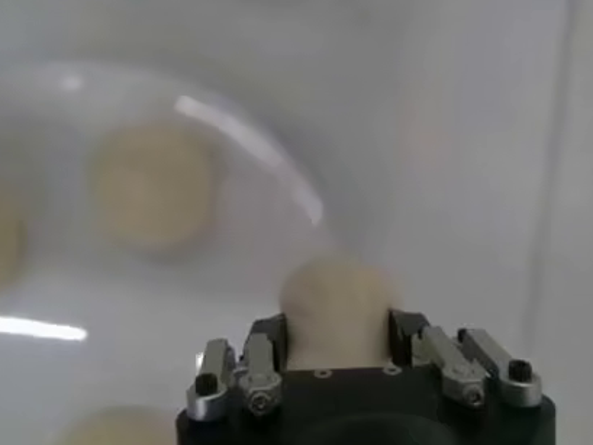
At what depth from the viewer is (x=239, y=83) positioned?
35.2cm

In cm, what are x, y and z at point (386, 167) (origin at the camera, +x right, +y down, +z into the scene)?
(7.3, -4.5, 38.5)

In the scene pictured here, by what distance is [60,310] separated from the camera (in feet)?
1.003

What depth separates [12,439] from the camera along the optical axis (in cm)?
29.5

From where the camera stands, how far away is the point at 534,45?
0.439 meters

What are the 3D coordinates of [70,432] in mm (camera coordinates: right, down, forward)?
(-141, 131, 304)

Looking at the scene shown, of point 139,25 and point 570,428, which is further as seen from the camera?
point 570,428

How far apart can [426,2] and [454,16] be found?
2.9 cm

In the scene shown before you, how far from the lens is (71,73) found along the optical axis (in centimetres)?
29.6

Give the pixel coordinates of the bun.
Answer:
[338, 310]

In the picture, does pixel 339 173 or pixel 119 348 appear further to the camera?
pixel 339 173

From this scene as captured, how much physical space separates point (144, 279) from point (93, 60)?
0.491 ft

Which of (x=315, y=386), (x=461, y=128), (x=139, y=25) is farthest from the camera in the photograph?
(x=461, y=128)

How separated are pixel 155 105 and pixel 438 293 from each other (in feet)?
0.861

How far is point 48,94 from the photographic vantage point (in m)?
0.295

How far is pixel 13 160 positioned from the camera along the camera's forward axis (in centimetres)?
29.3

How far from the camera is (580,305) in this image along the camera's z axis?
0.440 m

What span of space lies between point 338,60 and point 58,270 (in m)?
0.253
